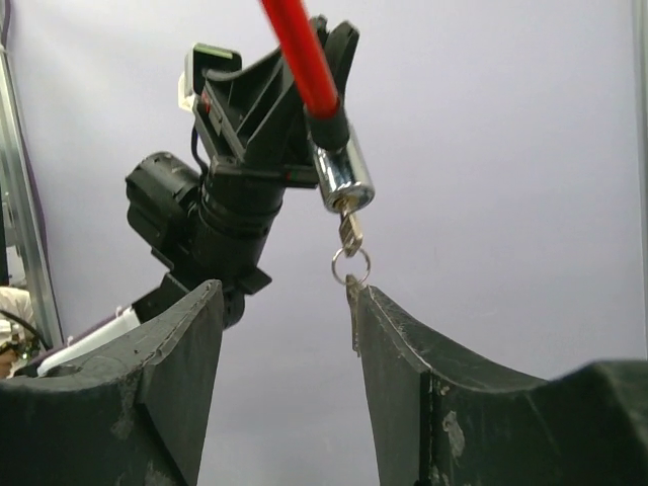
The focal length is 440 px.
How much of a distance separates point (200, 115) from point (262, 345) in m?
0.50

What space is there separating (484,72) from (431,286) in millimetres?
358

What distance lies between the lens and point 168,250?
1.121ft

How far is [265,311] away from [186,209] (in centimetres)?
40.9

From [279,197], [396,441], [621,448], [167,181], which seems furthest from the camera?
[167,181]

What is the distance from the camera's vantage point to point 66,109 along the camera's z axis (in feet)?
2.08

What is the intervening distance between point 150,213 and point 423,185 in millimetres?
496

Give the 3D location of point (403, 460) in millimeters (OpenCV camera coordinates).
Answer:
(15, 41, 82)

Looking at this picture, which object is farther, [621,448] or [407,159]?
[407,159]

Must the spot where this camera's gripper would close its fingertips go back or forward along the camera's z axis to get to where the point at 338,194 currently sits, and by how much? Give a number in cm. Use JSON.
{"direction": "forward", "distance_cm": 5.1}

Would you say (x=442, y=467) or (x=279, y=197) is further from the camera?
(x=279, y=197)

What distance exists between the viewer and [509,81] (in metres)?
0.73

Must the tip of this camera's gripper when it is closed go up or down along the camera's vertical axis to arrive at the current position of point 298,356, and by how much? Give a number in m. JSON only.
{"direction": "down", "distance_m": 0.173}

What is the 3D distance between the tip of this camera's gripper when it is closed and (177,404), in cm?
6.6

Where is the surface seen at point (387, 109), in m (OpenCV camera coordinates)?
(0.100, -0.213, 0.707)

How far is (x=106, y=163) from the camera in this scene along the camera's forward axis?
64.9 centimetres

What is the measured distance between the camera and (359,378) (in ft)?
2.46

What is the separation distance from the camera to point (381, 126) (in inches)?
27.89

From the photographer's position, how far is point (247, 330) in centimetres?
71.6

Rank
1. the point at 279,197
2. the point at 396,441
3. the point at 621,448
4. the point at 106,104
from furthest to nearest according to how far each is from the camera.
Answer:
the point at 106,104 > the point at 279,197 > the point at 396,441 > the point at 621,448

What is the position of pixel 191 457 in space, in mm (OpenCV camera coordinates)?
(-31, 50, 100)

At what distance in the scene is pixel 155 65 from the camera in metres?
0.65

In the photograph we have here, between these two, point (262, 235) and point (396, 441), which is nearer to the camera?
point (396, 441)

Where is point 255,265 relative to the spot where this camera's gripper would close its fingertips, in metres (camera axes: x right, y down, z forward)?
(-0.043, 0.001, 0.198)

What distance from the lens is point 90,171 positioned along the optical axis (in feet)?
2.12

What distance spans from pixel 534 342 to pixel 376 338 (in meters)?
0.78
